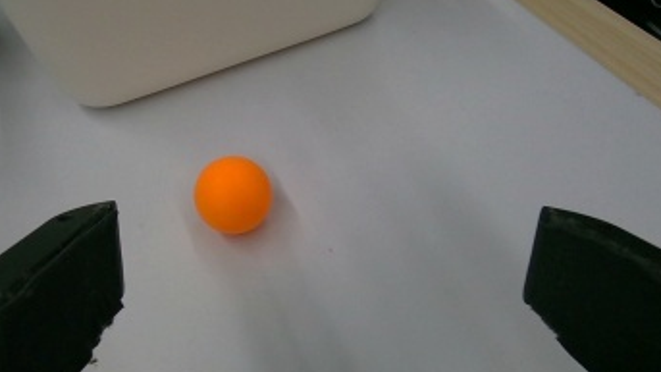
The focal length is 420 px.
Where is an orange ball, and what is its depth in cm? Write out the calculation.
Position in the image: (234, 189)
Opposite edges: (233, 157), (233, 234)
Size in pixels = 234 - 157 = 77 px
True size ≈ 3.9 cm
Depth = focal length · true size / size in pixels = 420 · 3.9 / 77 = 21.3 cm
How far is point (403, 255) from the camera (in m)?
0.220
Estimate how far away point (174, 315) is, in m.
0.205
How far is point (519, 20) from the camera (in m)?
0.325
